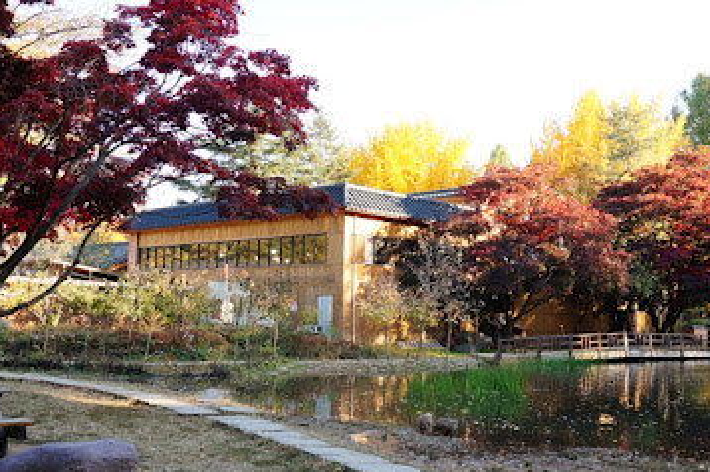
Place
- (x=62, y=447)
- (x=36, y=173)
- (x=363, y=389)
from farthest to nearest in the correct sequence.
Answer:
(x=363, y=389)
(x=36, y=173)
(x=62, y=447)

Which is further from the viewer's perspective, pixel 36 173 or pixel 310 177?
pixel 310 177

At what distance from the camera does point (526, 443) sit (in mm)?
8935

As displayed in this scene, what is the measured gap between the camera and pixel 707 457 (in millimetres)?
8248

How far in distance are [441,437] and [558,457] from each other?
161 cm

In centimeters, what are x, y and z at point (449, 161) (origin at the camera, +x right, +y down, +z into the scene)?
(469, -369, 4063)

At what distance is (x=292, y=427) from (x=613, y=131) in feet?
100

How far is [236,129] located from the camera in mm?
8152

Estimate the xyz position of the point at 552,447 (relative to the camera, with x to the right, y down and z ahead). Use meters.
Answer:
(2.10, 2.25, 8.69)

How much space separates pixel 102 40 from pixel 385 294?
1735cm

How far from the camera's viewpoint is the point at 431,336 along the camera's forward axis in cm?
2840

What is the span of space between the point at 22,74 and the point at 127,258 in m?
29.2

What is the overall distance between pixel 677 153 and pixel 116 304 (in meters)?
21.5

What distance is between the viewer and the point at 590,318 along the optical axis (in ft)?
110

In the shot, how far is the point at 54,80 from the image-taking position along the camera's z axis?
8.02 m

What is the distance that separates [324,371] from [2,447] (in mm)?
12241

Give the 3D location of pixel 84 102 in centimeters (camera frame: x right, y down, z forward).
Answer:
(-258, -128, 791)

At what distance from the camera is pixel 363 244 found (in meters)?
26.7

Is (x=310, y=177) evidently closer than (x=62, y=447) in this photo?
No

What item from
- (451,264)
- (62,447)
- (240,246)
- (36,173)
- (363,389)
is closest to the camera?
(62,447)

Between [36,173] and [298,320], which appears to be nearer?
[36,173]

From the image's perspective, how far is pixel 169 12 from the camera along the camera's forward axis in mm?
7860

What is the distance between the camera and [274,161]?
1565 inches
